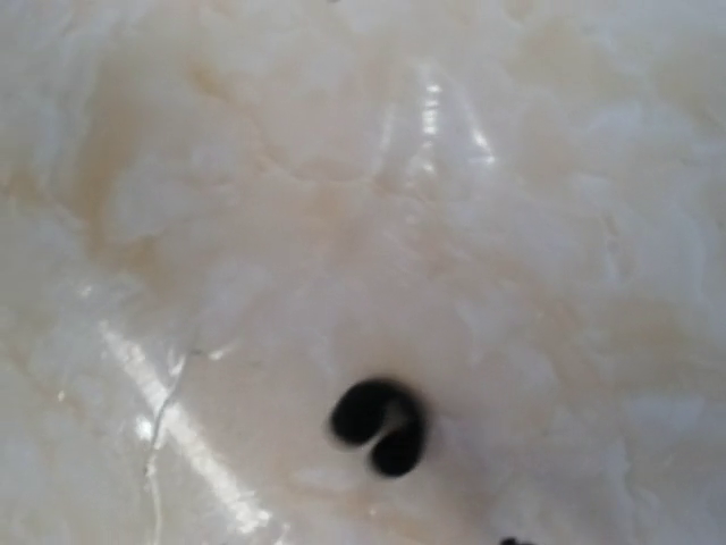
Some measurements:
> Estimate the camera's range to the surface at column 332, row 21. Report lengths in inches. Tell me briefly.
Around 6.4 inches.
> Report the depth value at the curled black bud at column 380, row 425. Report lengths in inches. Tell me briefly.
Looks like 6.1 inches.
> Tell me the distance from the viewpoint to the surface at column 34, row 462. Report lengths in inches. Answer in a sentence.
The depth is 6.7 inches.
> Is the surface at column 591, row 283 in excess of 9 inches from the lens?
no
> What distance is the surface at column 386, row 74 from the camera at, in inches? Tell me briefly.
6.3 inches from the camera.
> If I'm looking through this camera, how far away is the surface at column 462, row 166, in inches? Answer in a sentence.
It's roughly 6.2 inches from the lens.
> Say the depth of the surface at column 85, row 363. Report lengths in inches. Tell me briefly.
Maybe 6.6 inches.
> How far away from the viewer does the surface at column 153, row 453 sit, in inches? Tell me briefly.
6.5 inches from the camera.
